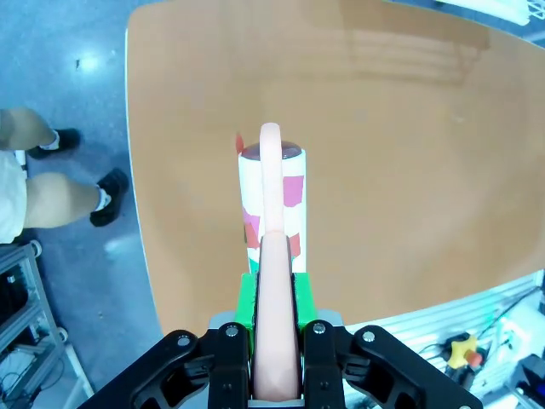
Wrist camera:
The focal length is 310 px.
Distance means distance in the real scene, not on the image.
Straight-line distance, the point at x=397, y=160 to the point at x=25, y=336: 67.8 inches.
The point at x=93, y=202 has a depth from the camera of 39.5 inches.
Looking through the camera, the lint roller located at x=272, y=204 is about 6.5 inches away.
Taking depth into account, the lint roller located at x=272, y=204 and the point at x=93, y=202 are 41.9 inches apart.
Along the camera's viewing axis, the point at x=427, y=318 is 26.1 inches out.
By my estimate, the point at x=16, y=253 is 41.8 inches from the camera.
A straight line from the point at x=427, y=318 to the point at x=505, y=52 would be 25.9 inches long.
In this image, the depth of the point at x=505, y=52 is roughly 18.9 inches.
